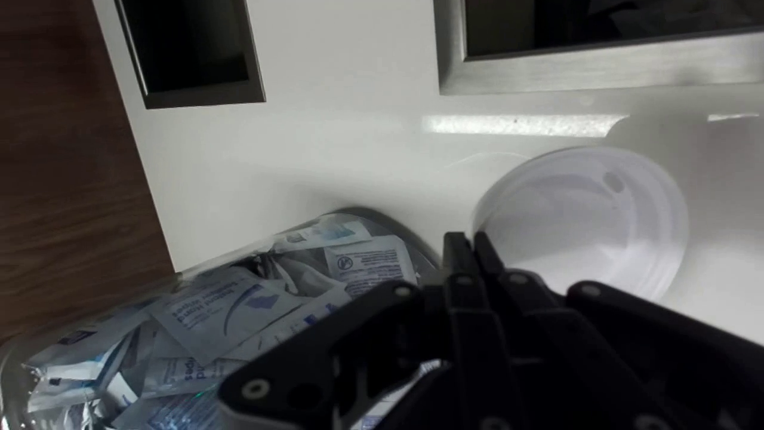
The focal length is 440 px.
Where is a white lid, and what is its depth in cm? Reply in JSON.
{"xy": [579, 215], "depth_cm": 17.8}
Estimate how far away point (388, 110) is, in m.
0.273
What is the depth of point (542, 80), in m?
0.200
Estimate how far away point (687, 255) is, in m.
0.182
